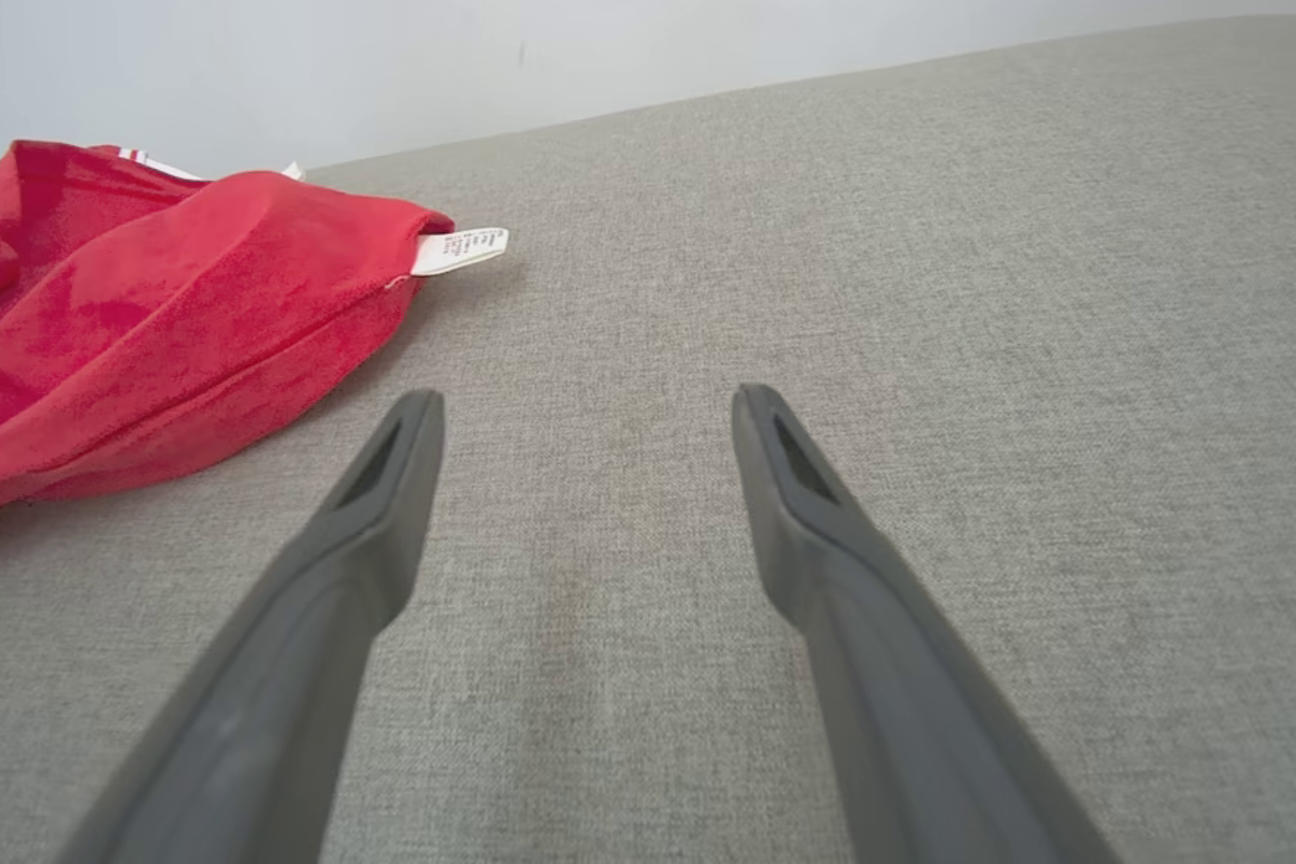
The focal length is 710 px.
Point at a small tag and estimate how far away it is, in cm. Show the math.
Pixel: (445, 252)
Endpoints: (416, 256), (505, 246)
Size in pixels = √((505 − 416)² + (256 − 246)²) = 90 px
Physical size ≈ 3.2 cm
Distance from the camera = focal length × physical size / size in pixels = 710 × 3.2 / 90 = 25.2 cm
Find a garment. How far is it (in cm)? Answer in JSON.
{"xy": [87, 322], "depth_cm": 22.7}
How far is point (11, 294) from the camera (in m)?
0.25
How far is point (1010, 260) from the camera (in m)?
0.22
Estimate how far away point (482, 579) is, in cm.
17.3
